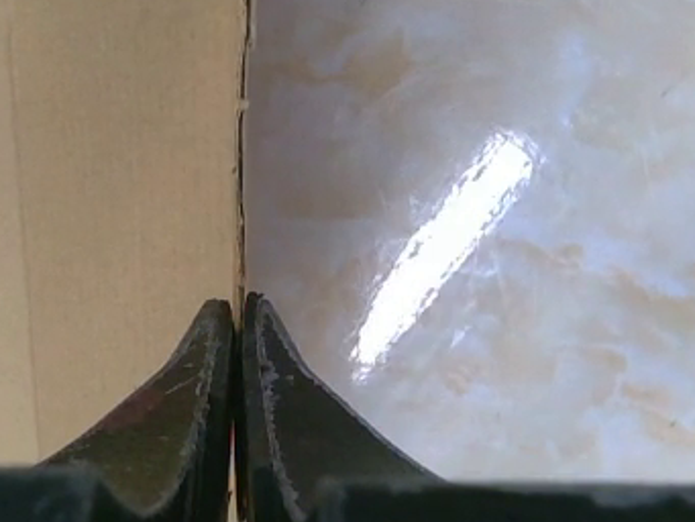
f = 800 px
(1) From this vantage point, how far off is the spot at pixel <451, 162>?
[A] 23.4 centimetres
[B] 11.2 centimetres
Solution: A
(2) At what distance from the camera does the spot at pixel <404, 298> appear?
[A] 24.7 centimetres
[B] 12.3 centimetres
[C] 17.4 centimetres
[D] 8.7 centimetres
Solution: A
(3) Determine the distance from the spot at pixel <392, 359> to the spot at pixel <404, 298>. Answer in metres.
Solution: 0.021 metres.
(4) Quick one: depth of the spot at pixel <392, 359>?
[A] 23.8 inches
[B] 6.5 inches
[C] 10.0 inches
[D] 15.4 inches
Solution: C
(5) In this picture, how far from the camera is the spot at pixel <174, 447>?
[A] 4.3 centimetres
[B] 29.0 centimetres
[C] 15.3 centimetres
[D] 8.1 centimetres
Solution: D
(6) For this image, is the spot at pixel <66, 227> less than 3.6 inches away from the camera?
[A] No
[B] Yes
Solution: A
